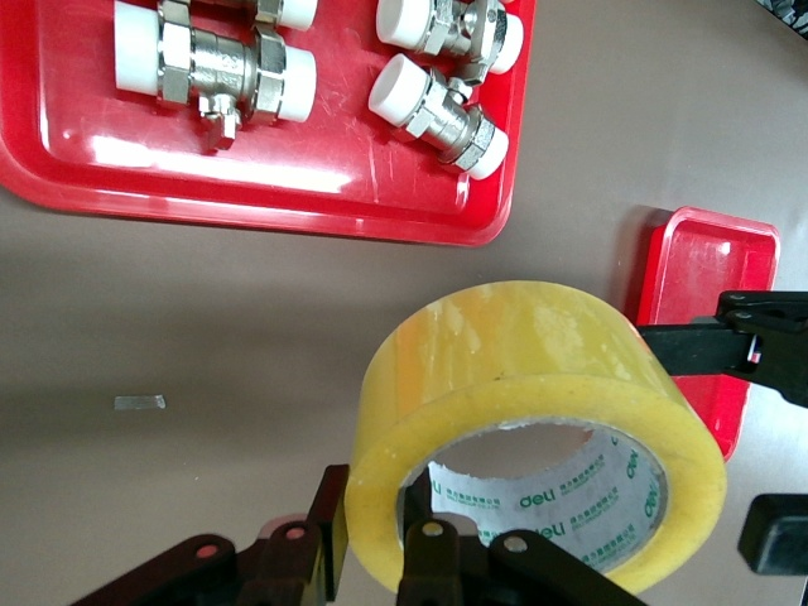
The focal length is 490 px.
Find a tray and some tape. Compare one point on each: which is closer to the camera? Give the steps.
Tray: at (91, 148), depth: about 27.1 cm
Tape: at (506, 356), depth: about 12.4 cm
Comparison: 12.4 < 27.1
Closer: tape
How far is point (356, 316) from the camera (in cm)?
38.0
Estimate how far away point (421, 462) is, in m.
0.131
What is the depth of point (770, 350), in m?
0.263
